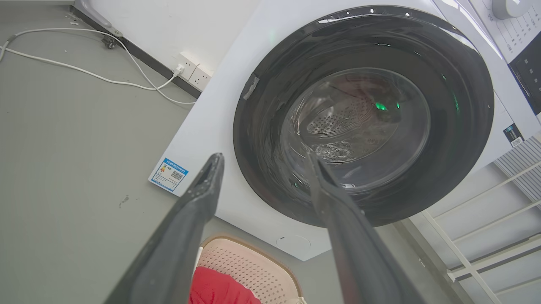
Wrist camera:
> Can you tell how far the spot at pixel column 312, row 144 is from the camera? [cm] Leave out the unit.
49.9
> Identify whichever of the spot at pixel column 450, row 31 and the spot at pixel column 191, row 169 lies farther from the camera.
spot at pixel column 191, row 169
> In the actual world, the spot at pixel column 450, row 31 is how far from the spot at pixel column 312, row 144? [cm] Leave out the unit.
31.4
